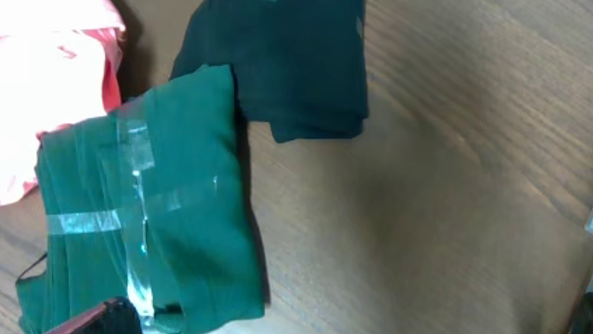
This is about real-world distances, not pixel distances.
A straight line from the point at <89, 61> to the point at <119, 250> would be thirteen centimetres long.
From the camera's viewpoint, the closer of the point at <75, 233> and the point at <419, 48> is the point at <75, 233>.
Measured from the camera, the point at <562, 13> sits behind the point at <9, 68> by seven centimetres.
